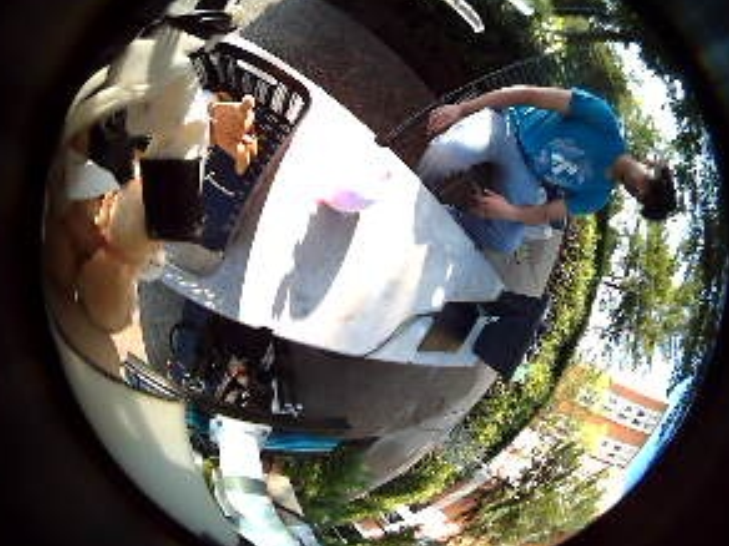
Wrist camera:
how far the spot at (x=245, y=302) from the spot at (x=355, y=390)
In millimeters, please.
About 1364 mm
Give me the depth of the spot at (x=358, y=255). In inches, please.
About 19.9 in
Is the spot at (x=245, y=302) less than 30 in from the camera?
Yes
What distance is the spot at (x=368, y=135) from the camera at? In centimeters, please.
About 40.5 cm
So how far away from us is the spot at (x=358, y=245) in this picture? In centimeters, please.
About 49.5 cm
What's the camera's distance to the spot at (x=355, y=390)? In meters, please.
About 1.444 m
